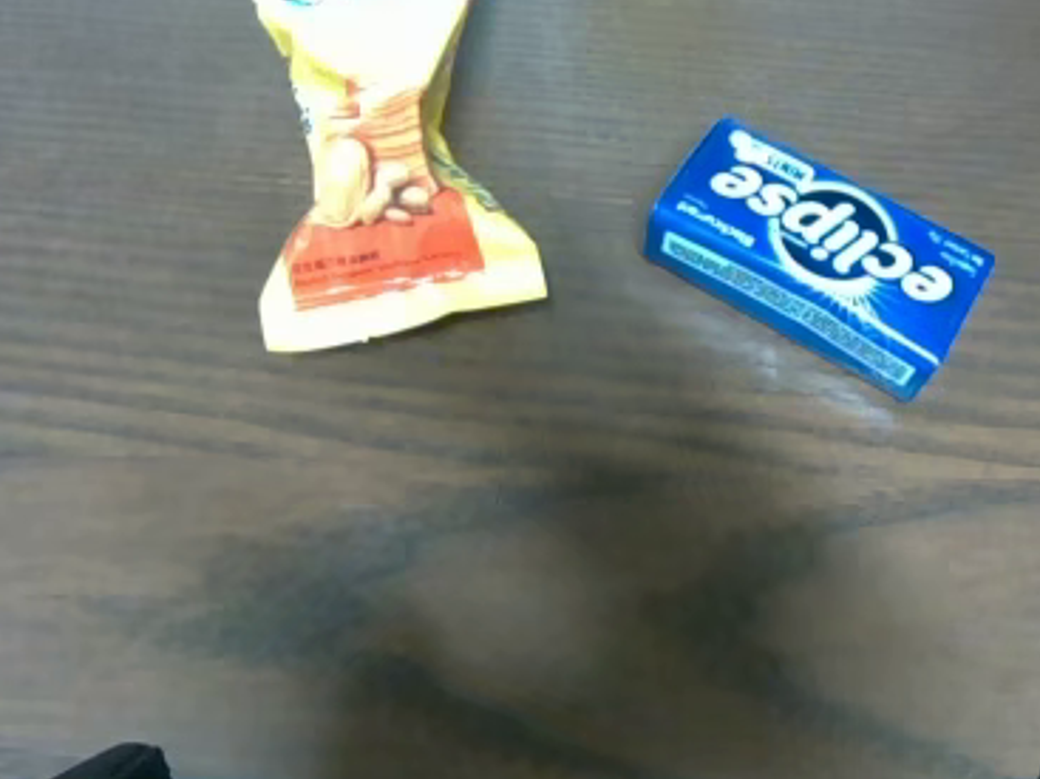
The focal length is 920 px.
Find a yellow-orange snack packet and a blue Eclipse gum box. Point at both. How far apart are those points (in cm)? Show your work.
Yellow-orange snack packet: at (406, 253), depth ~ 21.0 cm
Blue Eclipse gum box: at (786, 239), depth ~ 21.5 cm
Offset in the image plane ~ 8.8 cm
Depth offset = 21.5 - 21.0 = 0.5 cm
Total distance = sqrt(offset in the image plane**2 + depth offset**2) = sqrt(8.8**2 + 0.5**2) = 8.8 cm
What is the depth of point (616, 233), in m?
0.242
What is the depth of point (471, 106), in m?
0.256
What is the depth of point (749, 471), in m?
0.218
